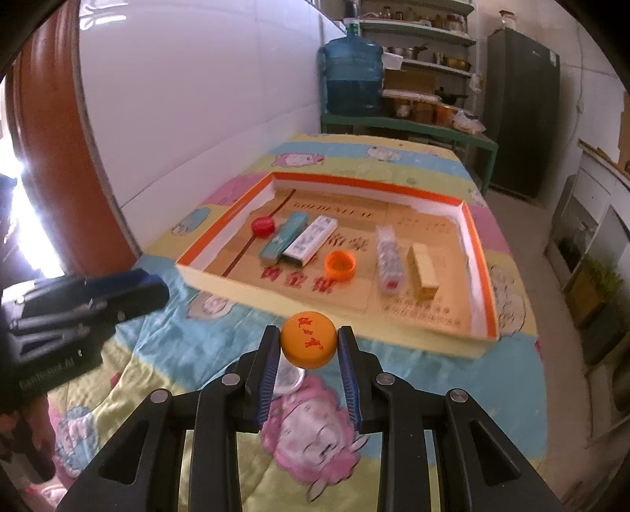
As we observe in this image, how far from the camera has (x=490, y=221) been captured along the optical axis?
0.31m

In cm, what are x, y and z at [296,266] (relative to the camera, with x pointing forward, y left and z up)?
(25.1, 1.4, 0.4)

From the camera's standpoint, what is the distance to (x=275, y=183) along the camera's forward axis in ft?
1.24

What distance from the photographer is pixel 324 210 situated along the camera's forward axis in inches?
12.94

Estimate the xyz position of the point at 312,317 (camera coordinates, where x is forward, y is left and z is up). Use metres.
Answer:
(0.124, -0.001, -0.024)

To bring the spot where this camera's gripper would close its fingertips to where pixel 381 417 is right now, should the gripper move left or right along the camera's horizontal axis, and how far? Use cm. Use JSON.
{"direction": "right", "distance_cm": 2.2}

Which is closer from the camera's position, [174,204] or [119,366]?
[119,366]

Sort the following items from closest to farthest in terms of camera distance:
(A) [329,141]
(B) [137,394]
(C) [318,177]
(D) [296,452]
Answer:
(D) [296,452] → (B) [137,394] → (C) [318,177] → (A) [329,141]

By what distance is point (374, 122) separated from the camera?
2.866 ft

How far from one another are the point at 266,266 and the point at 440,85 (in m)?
2.32

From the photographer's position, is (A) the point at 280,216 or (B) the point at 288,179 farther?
(B) the point at 288,179

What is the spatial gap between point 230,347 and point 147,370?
0.09m

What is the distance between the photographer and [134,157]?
0.786 ft

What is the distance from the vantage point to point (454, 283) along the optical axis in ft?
0.72

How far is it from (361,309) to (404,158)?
451 millimetres

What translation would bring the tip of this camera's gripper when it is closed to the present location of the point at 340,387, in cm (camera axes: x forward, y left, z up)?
(3.2, -2.1, -4.9)

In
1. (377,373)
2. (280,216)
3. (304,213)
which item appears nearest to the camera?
(377,373)

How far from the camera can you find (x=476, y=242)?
0.734ft

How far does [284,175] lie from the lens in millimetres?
364

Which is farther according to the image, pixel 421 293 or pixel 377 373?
pixel 421 293

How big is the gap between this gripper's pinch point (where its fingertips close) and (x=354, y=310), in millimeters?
88

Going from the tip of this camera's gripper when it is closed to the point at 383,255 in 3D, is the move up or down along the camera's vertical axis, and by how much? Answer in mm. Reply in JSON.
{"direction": "up", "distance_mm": 51}

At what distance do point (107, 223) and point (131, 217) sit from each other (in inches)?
1.57

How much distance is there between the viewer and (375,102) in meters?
0.86

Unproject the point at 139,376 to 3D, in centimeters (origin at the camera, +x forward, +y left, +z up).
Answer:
(16.5, 15.5, -9.6)

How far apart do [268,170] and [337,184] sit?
0.19 metres

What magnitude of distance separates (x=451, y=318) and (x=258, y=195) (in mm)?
296
